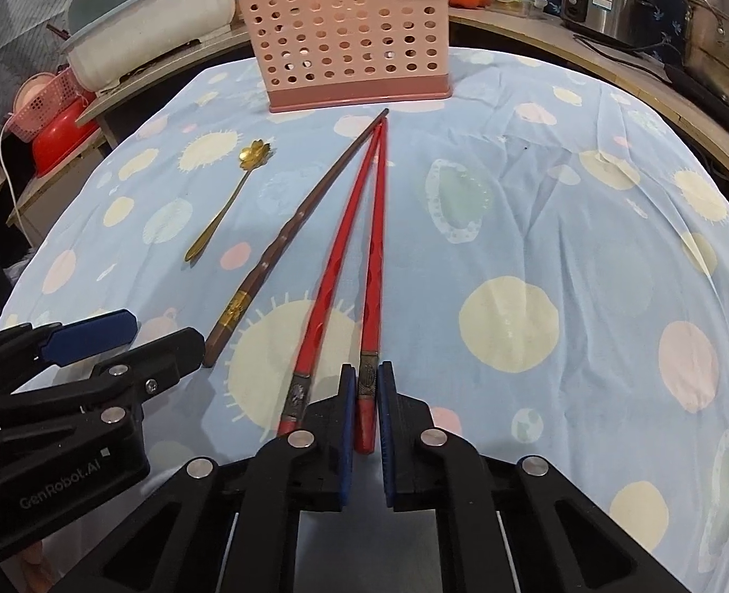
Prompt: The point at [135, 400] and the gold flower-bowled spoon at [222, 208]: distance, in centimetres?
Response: Around 15.5cm, point to point.

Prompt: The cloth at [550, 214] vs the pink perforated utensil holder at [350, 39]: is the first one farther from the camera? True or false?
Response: False.

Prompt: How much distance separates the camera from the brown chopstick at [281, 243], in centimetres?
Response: Somewhere near 17.0cm.

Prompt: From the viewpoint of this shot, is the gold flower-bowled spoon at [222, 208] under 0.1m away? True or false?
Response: False.

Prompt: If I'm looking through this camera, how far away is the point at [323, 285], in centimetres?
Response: It's roughly 15.1cm from the lens.

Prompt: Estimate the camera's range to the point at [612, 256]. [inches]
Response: I'd say 5.4in.

